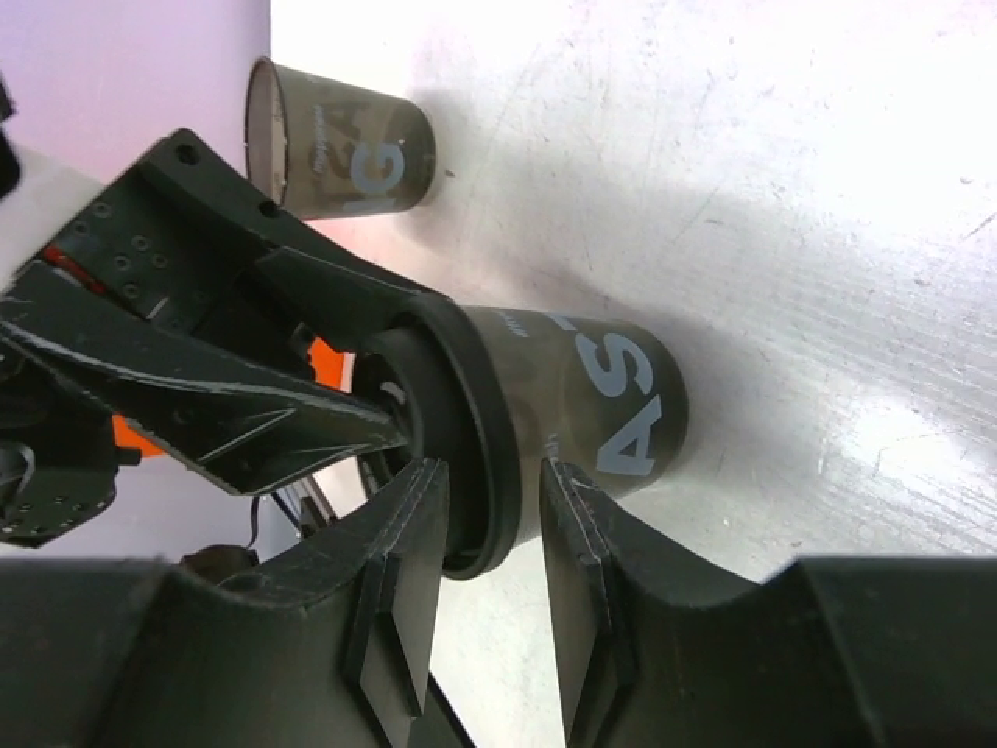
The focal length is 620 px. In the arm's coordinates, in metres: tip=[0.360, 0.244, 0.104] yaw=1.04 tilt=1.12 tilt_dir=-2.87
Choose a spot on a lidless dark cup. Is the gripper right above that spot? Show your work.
Lidless dark cup: at (337, 148)
Where the gripper would land: (736, 396)
Error right in the image: about -0.195 m
Error up in the image: about 0.099 m
Image right, in the arm's axes = (cos(yaw), sin(yaw)) = (cos(1.04), sin(1.04)) = (0.506, 0.862)
Image up, in the arm's axes = (-sin(yaw), cos(yaw)) = (-0.862, 0.506)
Move = error right * image right + error up * image up = -0.195 * (0.506, 0.862) + 0.099 * (-0.862, 0.506) = (-0.184, -0.118) m
Goal = tip + move = (0.360, 0.244) + (-0.184, -0.118) = (0.176, 0.126) m
Distance to move = sqrt((-0.184)^2 + (-0.118)^2) = 0.219 m
Lined up (within 0.02 m)? 0.219 >= 0.02, so no
